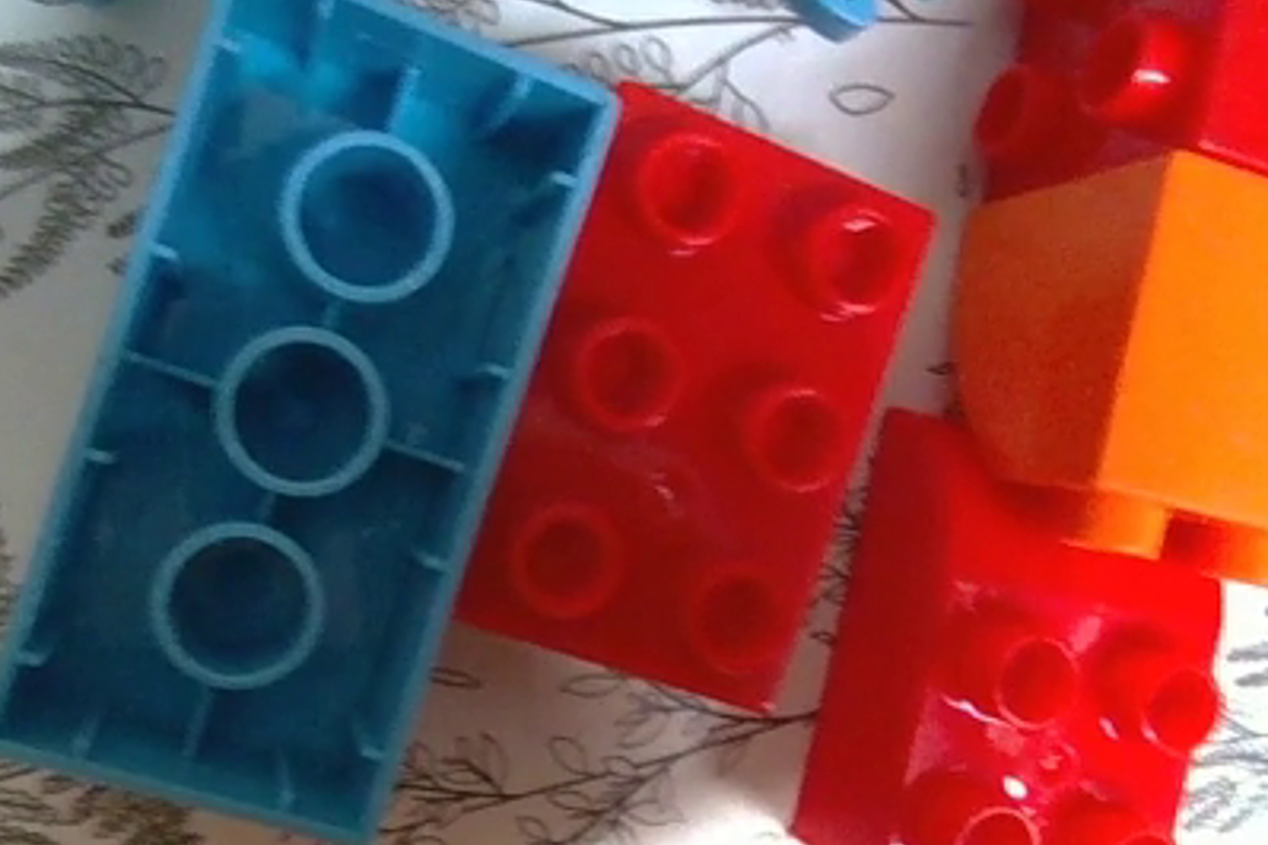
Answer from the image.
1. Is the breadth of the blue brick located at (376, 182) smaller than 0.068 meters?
yes
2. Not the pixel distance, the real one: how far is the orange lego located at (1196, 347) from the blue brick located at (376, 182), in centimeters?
about 6.9 centimeters
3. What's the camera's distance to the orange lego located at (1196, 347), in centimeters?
about 10.3 centimeters
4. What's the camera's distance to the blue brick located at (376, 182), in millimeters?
about 97 millimeters
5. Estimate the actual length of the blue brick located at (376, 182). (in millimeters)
about 63 millimeters
